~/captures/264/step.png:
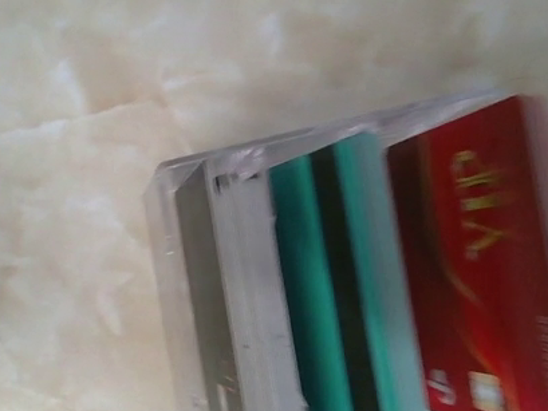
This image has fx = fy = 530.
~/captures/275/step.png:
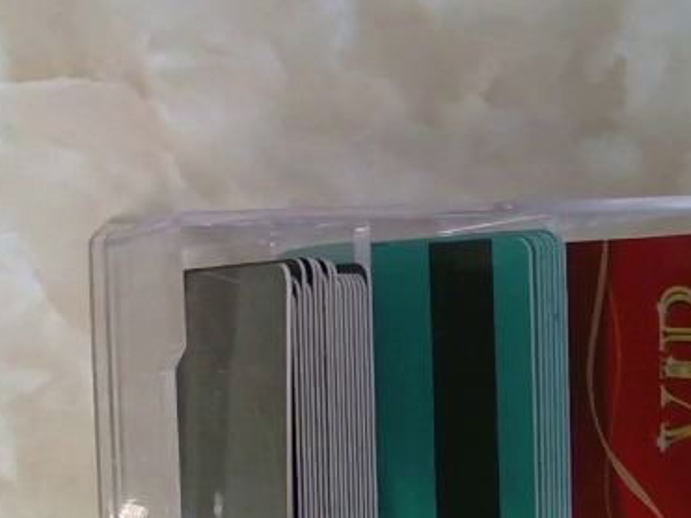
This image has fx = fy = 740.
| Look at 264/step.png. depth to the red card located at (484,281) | 6 inches |
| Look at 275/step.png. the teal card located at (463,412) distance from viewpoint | 5 inches |
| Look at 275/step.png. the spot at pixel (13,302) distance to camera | 6 inches |
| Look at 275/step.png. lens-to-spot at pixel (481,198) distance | 8 inches |
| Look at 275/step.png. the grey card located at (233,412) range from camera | 5 inches |
